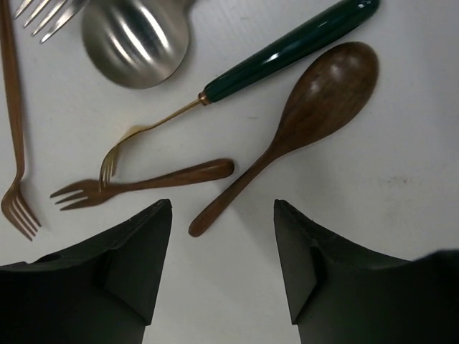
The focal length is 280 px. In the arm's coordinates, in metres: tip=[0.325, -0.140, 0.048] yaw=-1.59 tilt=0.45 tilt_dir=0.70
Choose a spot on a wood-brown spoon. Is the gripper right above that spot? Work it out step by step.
Wood-brown spoon: pixel (323, 100)
Spot straight below the gripper: (238, 175)
Error right in the picture ≈ 0.044 m
Error up in the picture ≈ 0.053 m
Picture right, in the arm's axes = (cos(yaw), sin(yaw)) = (cos(-1.59), sin(-1.59)) = (-0.019, -1.000)
Picture up, in the arm's axes = (-sin(yaw), cos(yaw)) = (1.000, -0.019)
Move = error right × picture right + error up × picture up = 0.044 × (-0.019, -1.000) + 0.053 × (1.000, -0.019) = (0.052, -0.045) m
New position = tip + move = (0.325, -0.140) + (0.052, -0.045) = (0.377, -0.185) m
Length of the move = √(0.052² + (-0.045)²) = 0.069 m
Lined up (within 0.02 m)? 0.069 ≥ 0.02, so no
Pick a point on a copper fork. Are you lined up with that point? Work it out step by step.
Copper fork: pixel (14, 143)
Spot straight below the gripper: (238, 175)
Error right in the picture ≈ -0.177 m
Error up in the picture ≈ 0.003 m
Picture right, in the arm's axes = (cos(yaw), sin(yaw)) = (cos(-1.59), sin(-1.59)) = (-0.019, -1.000)
Picture up, in the arm's axes = (-sin(yaw), cos(yaw)) = (1.000, -0.019)
Move = error right × picture right + error up × picture up = -0.177 × (-0.019, -1.000) + 0.003 × (1.000, -0.019) = (0.006, 0.177) m
New position = tip + move = (0.325, -0.140) + (0.006, 0.177) = (0.331, 0.037) m
Length of the move = √(0.006² + 0.177²) = 0.177 m
Lined up (within 0.02 m)? 0.177 ≥ 0.02, so no
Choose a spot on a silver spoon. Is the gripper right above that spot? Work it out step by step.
Silver spoon: pixel (137, 39)
Spot straight below the gripper: (238, 175)
Error right in the picture ≈ -0.046 m
Error up in the picture ≈ 0.078 m
Picture right, in the arm's axes = (cos(yaw), sin(yaw)) = (cos(-1.59), sin(-1.59)) = (-0.019, -1.000)
Picture up, in the arm's axes = (-sin(yaw), cos(yaw)) = (1.000, -0.019)
Move = error right × picture right + error up × picture up = -0.046 × (-0.019, -1.000) + 0.078 × (1.000, -0.019) = (0.079, 0.045) m
New position = tip + move = (0.325, -0.140) + (0.079, 0.045) = (0.404, -0.095) m
Length of the move = √(0.079² + 0.045²) = 0.091 m
Lined up (within 0.02 m)? 0.091 ≥ 0.02, so no
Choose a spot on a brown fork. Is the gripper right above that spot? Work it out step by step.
Brown fork: pixel (144, 183)
Spot straight below the gripper: (238, 175)
Error right in the picture ≈ -0.069 m
Error up in the picture ≈ -0.016 m
Picture right, in the arm's axes = (cos(yaw), sin(yaw)) = (cos(-1.59), sin(-1.59)) = (-0.019, -1.000)
Picture up, in the arm's axes = (-sin(yaw), cos(yaw)) = (1.000, -0.019)
Move = error right × picture right + error up × picture up = -0.069 × (-0.019, -1.000) + (-0.016) × (1.000, -0.019) = (-0.015, 0.069) m
New position = tip + move = (0.325, -0.140) + (-0.015, 0.069) = (0.310, -0.071) m
Length of the move = √((-0.015)² + 0.069²) = 0.071 m
Lined up (within 0.02 m)? 0.071 ≥ 0.02, so no
